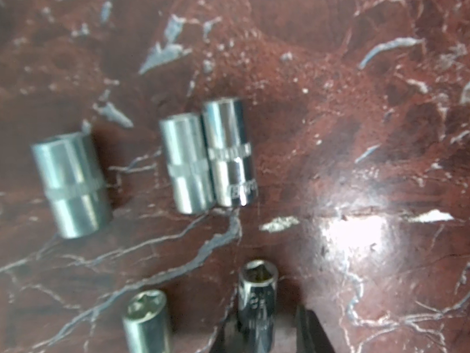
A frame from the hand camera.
### Is the dark socket at pixel (257, 312) less than 1 in away from the gripper tips or not? (yes/no)
yes

